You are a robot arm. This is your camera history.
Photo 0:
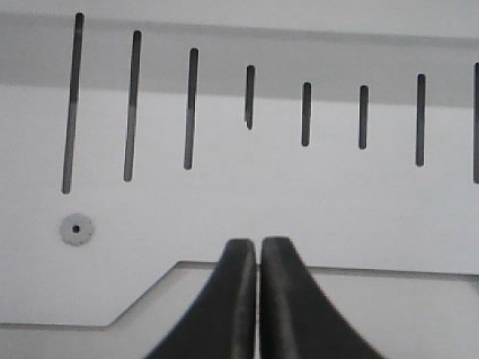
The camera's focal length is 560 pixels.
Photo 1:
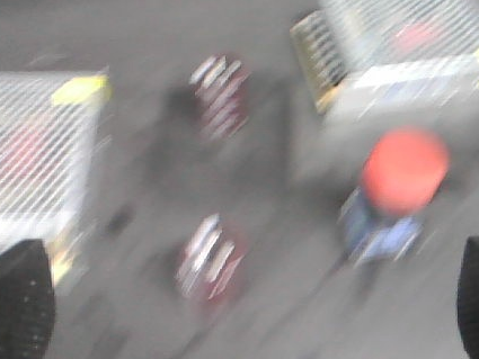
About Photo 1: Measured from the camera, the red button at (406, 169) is 0.295 metres away.
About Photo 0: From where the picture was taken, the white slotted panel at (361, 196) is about 0.936 metres away.
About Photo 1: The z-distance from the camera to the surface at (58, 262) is 0.331 metres.
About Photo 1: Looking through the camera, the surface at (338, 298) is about 0.338 metres away.
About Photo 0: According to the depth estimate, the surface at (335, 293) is 0.941 metres from the camera.
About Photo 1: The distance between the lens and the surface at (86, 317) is 0.327 metres.
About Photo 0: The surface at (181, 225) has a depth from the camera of 0.925 metres.
